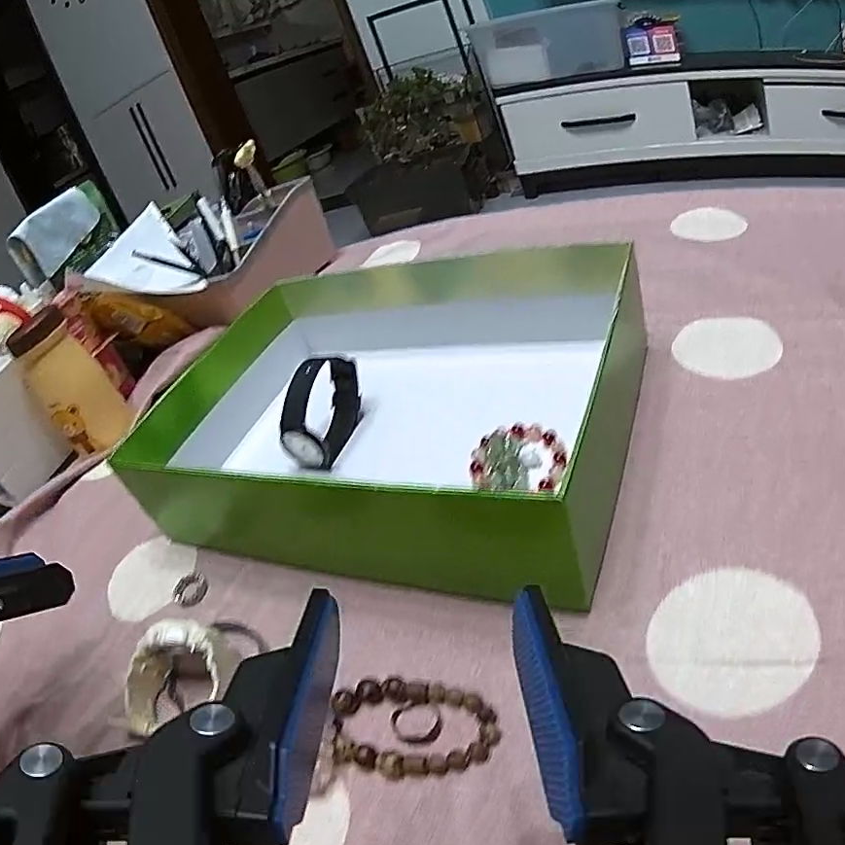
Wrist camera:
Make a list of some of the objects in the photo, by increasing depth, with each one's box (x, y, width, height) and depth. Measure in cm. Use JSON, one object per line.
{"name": "brown beaded bracelet", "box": [331, 677, 171, 104], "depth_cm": 20.8}
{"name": "red beaded bracelet", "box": [470, 423, 99, 70], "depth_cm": 31.7}
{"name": "silver ring", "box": [173, 573, 36, 35], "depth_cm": 32.9}
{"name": "black wristwatch", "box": [280, 357, 82, 114], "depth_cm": 35.9}
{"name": "green box", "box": [111, 243, 536, 368], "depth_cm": 36.0}
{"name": "yellow plastic bottle", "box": [7, 306, 125, 149], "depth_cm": 46.4}
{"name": "green potted plant", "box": [347, 68, 135, 166], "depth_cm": 172.7}

